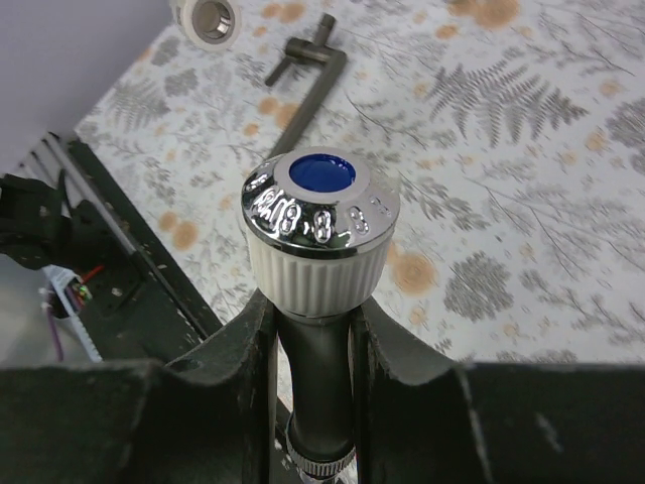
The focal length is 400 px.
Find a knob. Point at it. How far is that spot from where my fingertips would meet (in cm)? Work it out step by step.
Where the fingertips would meet: at (315, 290), depth ≈ 14.9 cm
Knob: at (320, 214), depth ≈ 8.4 cm
Forward = object depth - fingertip depth = 8.4 - 14.9 = -6.5 cm
Right of the fingertips ≈ 0.2 cm
Down from the fingertips ≈ -2.4 cm
Straight-line distance = √(forward² + right² + down²) = √((-6.5)² + 0.2² + (-2.4)²) = 6.9 cm
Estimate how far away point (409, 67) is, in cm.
45.9
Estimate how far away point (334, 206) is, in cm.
8.4
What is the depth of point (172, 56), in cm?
63.6
